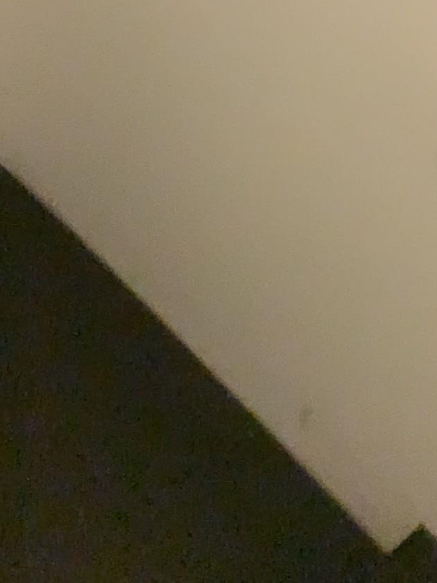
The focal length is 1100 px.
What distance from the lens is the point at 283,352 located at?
1.89 meters

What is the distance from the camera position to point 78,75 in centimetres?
202

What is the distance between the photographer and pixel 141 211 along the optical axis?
2078 millimetres

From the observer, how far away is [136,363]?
2.25m

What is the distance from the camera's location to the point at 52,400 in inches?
86.5

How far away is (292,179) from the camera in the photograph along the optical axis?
5.19 ft

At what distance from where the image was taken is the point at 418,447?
169cm

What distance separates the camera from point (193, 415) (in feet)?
7.09

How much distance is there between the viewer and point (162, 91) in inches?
69.9
